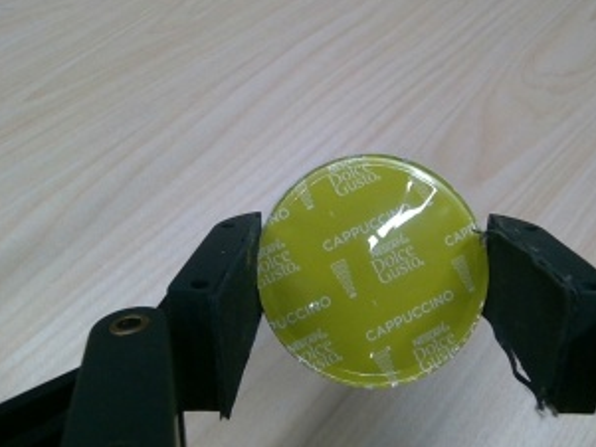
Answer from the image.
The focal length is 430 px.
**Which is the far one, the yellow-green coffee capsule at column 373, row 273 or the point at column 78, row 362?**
The point at column 78, row 362.

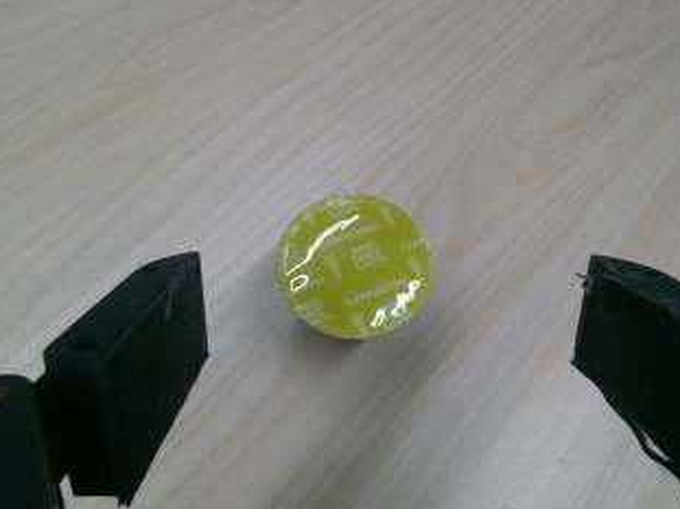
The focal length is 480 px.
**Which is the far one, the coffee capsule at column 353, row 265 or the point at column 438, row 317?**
The point at column 438, row 317.

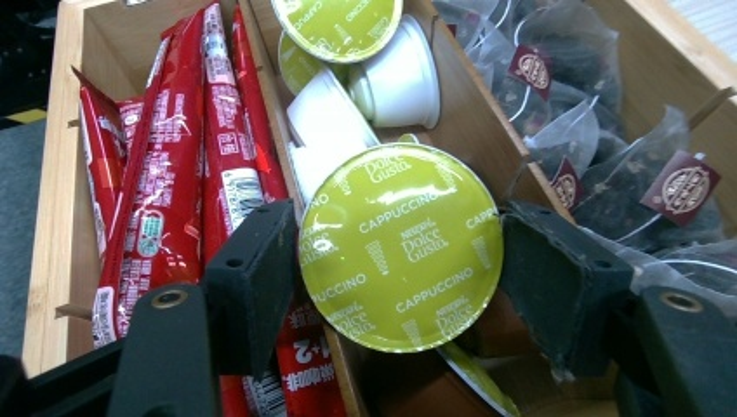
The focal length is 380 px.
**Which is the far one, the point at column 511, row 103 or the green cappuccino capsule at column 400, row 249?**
The point at column 511, row 103.

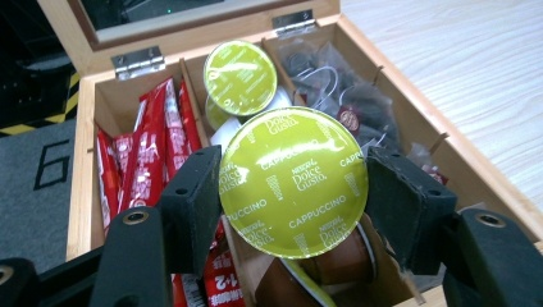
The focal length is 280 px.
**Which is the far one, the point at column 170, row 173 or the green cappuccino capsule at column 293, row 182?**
The point at column 170, row 173.

